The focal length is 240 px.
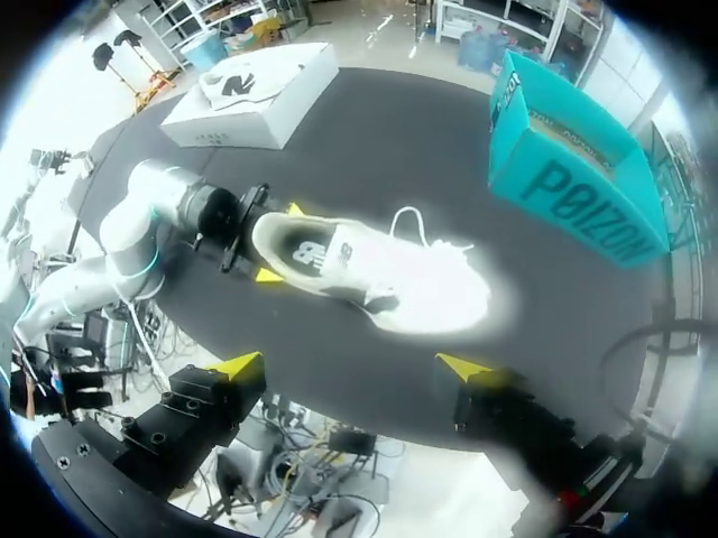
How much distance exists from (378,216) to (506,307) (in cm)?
23.3

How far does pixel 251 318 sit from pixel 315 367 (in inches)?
4.79

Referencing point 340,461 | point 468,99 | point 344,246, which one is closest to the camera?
point 344,246

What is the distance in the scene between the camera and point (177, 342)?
3.855ft

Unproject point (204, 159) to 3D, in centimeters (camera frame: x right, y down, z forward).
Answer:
(-34.0, -26.0, 42.8)

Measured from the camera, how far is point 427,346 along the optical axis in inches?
11.58

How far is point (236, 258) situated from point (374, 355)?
23.9 centimetres

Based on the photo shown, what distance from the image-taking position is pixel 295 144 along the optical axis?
0.392m

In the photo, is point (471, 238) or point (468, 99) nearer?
point (471, 238)

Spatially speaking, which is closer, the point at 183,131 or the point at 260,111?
the point at 260,111

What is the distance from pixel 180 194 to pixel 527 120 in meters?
0.480

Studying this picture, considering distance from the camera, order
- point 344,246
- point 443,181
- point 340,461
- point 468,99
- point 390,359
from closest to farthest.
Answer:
point 344,246 < point 390,359 < point 443,181 < point 468,99 < point 340,461

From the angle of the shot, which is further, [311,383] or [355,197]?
[355,197]

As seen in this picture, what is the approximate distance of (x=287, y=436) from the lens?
865mm

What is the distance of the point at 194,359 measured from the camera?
1.137 meters

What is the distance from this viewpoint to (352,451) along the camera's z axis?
82.5 cm

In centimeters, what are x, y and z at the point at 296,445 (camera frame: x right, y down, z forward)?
(-24.8, 78.7, 84.1)

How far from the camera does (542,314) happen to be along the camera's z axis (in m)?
0.275

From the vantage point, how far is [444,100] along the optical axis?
375 mm

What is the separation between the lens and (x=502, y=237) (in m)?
0.308

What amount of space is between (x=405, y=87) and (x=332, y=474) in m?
1.359

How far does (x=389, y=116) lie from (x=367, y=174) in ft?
0.499

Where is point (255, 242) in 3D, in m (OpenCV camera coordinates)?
(-0.100, -0.030, 0.230)
